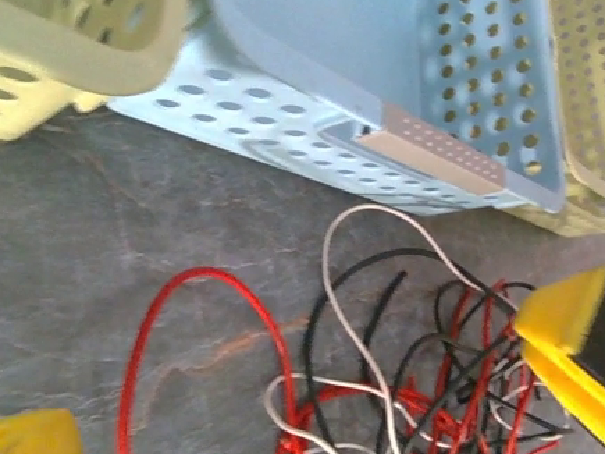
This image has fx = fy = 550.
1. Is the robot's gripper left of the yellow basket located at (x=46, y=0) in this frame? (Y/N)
N.
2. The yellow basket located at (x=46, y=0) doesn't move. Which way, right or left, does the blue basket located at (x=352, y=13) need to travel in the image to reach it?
Left.
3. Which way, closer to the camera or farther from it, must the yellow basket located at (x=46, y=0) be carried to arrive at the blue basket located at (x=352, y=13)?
Farther.
